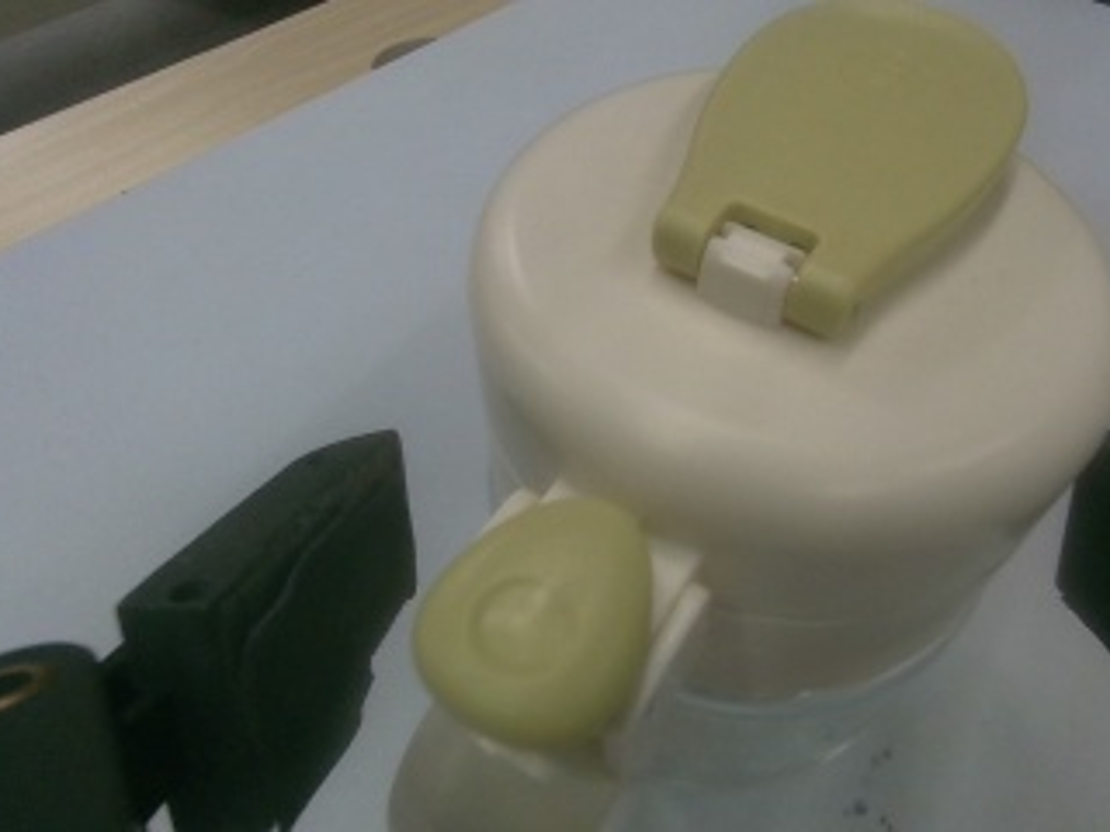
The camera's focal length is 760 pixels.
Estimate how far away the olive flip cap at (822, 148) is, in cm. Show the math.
Physical size ≈ 3.3 cm
Edge pixels: (706, 97), (972, 215)
Size in the image = √((972 - 706)² + (215 - 97)²) = 291 px
Depth = focal length · physical size / size in the image = 760 · 3.3 / 291 = 8.6 cm
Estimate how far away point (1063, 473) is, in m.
0.077
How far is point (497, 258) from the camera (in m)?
0.083
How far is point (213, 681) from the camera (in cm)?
6.1
